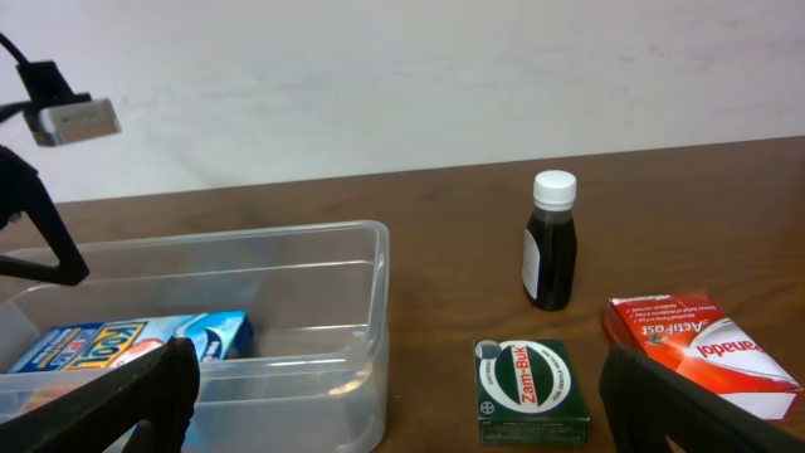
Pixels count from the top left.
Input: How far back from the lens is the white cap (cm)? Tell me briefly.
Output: Estimated at 28.7 cm.
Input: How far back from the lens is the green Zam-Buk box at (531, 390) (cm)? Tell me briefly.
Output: Estimated at 24.8 cm.
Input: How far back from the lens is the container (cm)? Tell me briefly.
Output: Estimated at 30.8 cm.
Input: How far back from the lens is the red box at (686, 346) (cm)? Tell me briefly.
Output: Estimated at 25.3 cm.
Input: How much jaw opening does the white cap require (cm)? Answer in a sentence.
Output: My estimate is 2.8 cm.
